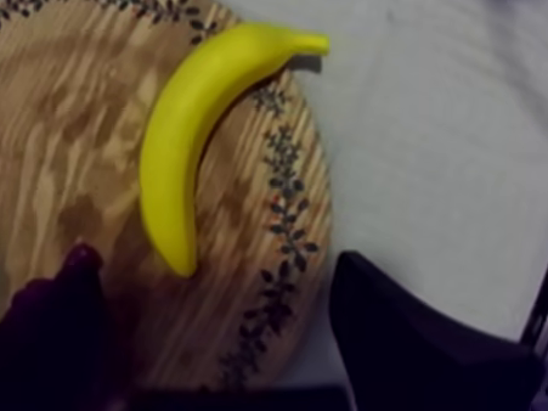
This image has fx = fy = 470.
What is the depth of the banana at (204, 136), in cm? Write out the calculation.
Real span ≈ 13.8 cm
Edges: (146, 233), (273, 24)
Apparent span = √((273 - 146)² + (233 - 24)²) = 245 px
Distance = focal length × real span / apparent span = 470 × 13.8 / 245 = 26.5 cm
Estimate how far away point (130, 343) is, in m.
0.273
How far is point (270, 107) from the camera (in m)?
0.272
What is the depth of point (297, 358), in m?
0.260
